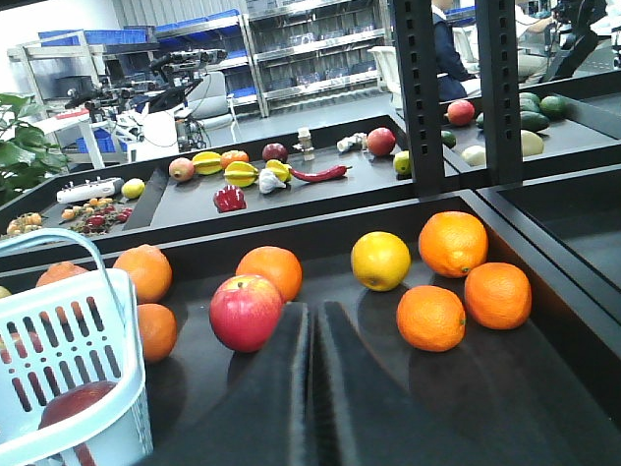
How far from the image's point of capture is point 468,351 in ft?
1.806

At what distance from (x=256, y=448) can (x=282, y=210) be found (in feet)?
2.867

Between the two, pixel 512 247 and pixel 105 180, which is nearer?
pixel 512 247

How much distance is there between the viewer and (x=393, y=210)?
0.822 metres

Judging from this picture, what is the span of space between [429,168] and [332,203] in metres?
0.196

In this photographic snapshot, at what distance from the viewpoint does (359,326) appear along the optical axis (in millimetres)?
636

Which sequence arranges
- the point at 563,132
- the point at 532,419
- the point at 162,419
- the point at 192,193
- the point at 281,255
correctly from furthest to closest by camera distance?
1. the point at 192,193
2. the point at 563,132
3. the point at 281,255
4. the point at 162,419
5. the point at 532,419

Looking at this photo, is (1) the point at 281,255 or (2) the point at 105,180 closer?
(1) the point at 281,255

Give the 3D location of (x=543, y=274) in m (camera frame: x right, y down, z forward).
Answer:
(0.256, 0.046, 0.542)

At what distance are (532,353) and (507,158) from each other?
39.1 cm

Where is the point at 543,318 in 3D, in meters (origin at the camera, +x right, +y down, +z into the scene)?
(0.256, 0.093, 0.544)

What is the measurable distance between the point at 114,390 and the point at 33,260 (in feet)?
2.457

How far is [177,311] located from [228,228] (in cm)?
21.6

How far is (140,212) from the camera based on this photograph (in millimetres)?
1262

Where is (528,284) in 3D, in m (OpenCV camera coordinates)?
(0.245, 0.058, 0.555)

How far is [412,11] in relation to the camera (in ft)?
2.398

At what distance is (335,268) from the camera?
2.653 feet

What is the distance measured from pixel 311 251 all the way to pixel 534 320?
1.261 feet

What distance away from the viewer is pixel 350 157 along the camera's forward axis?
1444 mm

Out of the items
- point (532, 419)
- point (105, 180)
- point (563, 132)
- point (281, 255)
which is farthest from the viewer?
point (105, 180)

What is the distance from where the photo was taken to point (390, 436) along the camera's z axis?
0.216 ft

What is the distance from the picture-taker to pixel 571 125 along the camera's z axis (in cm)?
130.1

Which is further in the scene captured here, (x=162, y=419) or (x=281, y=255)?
(x=281, y=255)
